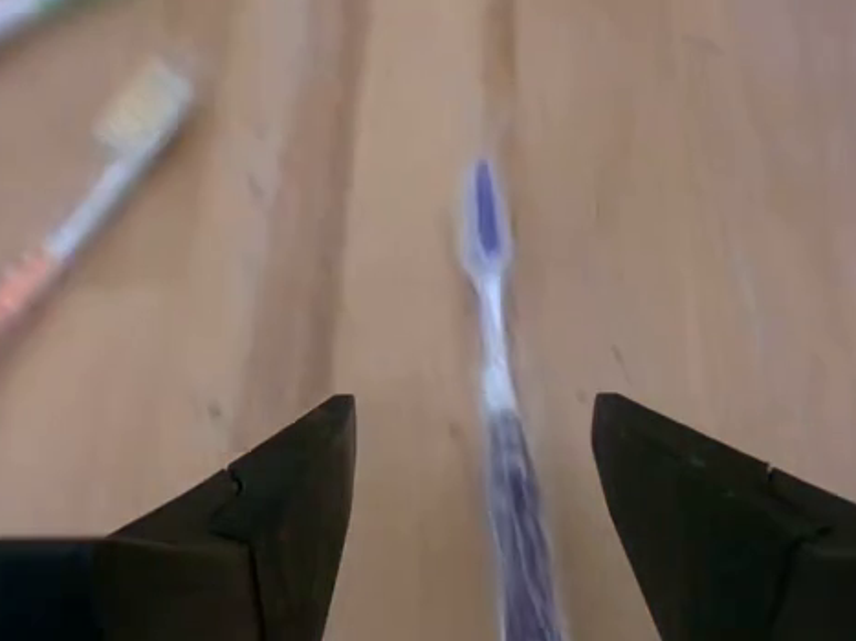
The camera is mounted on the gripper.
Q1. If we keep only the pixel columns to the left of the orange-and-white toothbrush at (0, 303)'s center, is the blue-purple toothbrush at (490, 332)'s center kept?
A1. No

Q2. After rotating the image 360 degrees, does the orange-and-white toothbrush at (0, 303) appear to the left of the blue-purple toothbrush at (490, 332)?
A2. Yes

